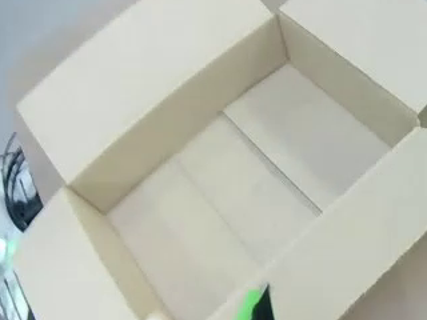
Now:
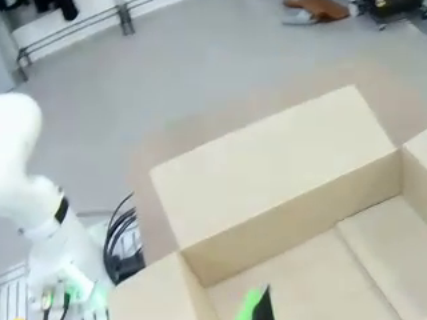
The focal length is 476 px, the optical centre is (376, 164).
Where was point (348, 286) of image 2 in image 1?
[250, 175]
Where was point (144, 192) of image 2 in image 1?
[20, 129]
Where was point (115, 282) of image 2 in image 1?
[23, 230]
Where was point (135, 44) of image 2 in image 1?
out of view
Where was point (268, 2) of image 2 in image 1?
out of view
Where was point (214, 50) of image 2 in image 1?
out of view
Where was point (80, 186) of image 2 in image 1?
out of view
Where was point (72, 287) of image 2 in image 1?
out of view
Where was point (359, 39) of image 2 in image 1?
out of view
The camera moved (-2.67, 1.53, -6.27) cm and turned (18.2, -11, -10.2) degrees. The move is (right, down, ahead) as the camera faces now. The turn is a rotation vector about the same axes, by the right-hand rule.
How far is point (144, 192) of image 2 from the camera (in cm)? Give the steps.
Match in image 1: (20, 129)
Lens distortion: too large to triangulate
Estimated depth: about 81.7 cm
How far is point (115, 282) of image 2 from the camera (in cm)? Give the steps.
Match in image 1: (23, 230)
Lens distortion: too large to triangulate
Estimated depth: about 80.8 cm
